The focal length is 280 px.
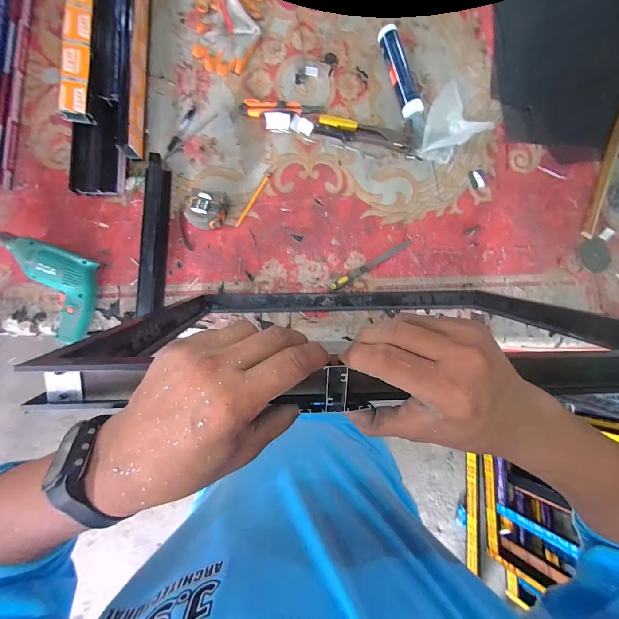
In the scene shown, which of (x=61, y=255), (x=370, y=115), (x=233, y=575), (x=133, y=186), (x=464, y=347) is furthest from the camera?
(x=370, y=115)

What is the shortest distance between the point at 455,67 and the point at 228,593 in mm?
1101

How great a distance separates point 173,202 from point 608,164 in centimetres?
111.4

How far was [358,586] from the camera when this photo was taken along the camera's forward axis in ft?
0.635

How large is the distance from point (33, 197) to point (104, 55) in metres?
0.336

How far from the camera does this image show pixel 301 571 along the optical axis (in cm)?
20.4

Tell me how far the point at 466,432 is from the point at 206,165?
0.729 meters

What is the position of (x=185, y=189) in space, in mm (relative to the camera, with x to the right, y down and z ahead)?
(-288, -278, 654)

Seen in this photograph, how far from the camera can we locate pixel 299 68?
2.324 feet

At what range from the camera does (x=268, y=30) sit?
0.704 m

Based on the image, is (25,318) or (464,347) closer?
(464,347)

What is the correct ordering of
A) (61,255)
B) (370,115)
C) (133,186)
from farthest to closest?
1. (370,115)
2. (133,186)
3. (61,255)

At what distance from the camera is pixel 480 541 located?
133.5 centimetres

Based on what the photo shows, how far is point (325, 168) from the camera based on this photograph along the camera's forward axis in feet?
2.257

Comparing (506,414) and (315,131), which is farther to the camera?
(315,131)

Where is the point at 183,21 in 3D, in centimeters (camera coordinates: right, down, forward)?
(-30.5, -69.7, 68.5)

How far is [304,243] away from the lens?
664 mm

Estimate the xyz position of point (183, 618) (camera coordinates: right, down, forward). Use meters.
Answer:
(-0.080, 0.198, 0.181)

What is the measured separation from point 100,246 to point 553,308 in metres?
0.912

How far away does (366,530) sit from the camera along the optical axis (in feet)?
0.799

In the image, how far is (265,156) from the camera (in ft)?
2.233

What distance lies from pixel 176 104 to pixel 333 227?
47.1 cm

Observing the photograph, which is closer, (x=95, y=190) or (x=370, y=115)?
(x=95, y=190)
